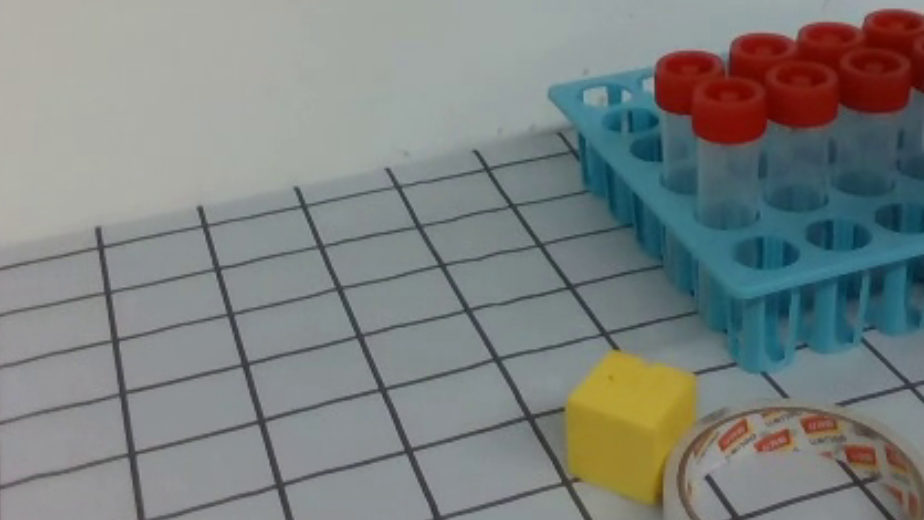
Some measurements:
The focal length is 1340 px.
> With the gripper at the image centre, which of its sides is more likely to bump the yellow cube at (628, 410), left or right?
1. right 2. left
1. right
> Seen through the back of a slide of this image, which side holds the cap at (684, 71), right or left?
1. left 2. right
1. left
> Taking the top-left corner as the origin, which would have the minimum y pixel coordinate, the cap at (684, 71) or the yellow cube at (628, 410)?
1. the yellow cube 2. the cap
2. the cap
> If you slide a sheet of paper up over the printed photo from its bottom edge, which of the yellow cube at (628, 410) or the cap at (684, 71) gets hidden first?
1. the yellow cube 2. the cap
1. the yellow cube
